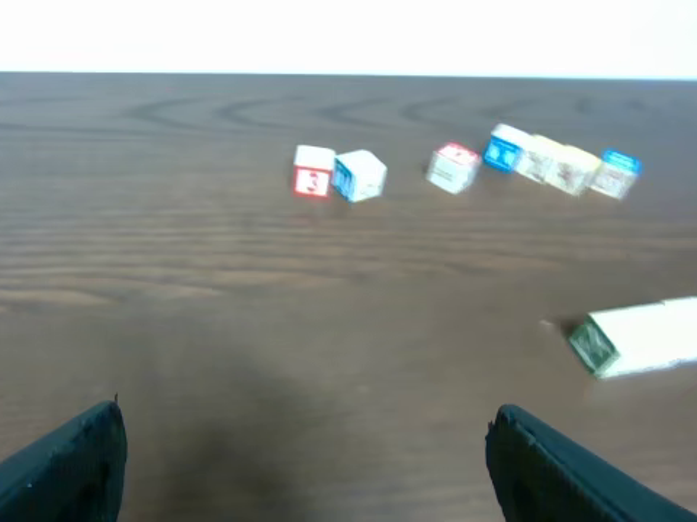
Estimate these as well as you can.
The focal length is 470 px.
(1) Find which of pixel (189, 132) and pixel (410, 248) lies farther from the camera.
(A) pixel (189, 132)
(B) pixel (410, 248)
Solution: A
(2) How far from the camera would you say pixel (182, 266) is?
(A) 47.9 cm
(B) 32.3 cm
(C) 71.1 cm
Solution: B
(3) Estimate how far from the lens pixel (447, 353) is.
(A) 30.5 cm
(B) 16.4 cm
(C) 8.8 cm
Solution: A
